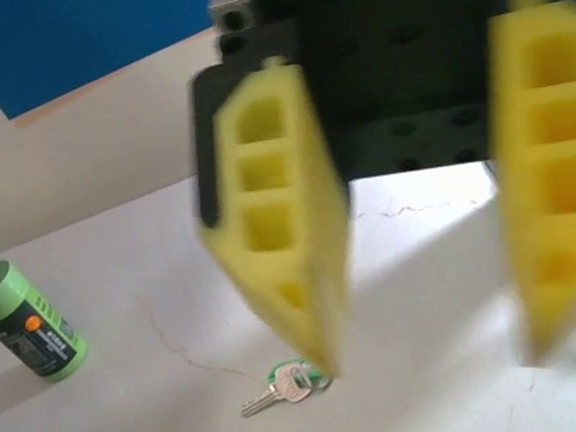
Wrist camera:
Comparing how far the spot at (471,146) and the spot at (49,96) are from the camera, the nearer is the spot at (471,146).
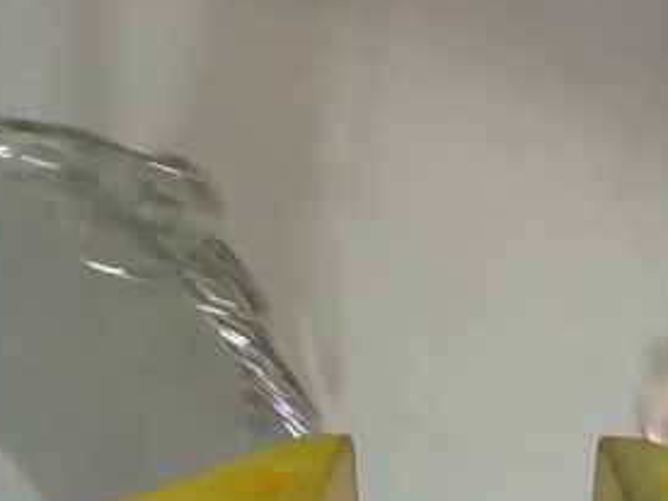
Comparing how far the spot at (494,446) and the spot at (245,134) are from the camera, the nearer is the spot at (494,446).
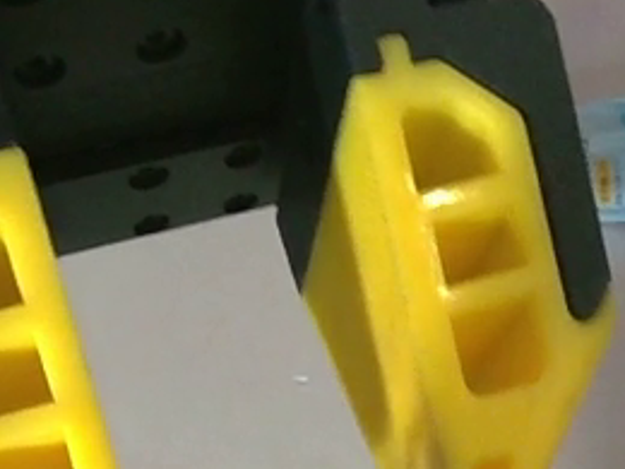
Comparing how far the spot at (361,39) and the spot at (268,143) are from the camera, the nearer is the spot at (361,39).
